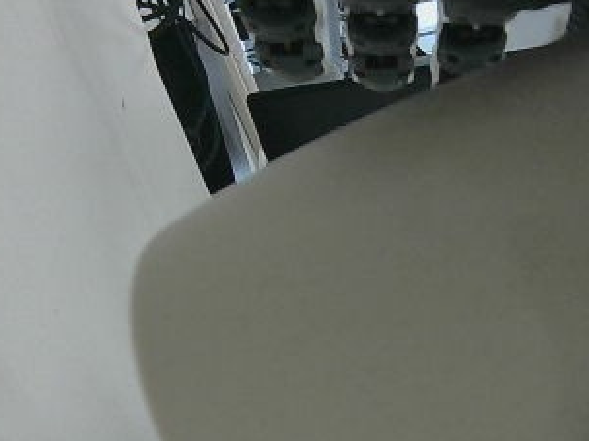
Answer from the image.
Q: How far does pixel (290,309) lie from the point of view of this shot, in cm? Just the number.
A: 12.0
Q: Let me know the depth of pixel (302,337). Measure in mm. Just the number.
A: 119
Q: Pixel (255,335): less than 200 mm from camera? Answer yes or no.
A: yes
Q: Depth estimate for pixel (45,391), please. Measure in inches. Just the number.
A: 16.6
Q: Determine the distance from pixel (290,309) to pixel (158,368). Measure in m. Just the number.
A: 0.024
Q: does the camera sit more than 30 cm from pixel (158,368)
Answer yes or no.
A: no
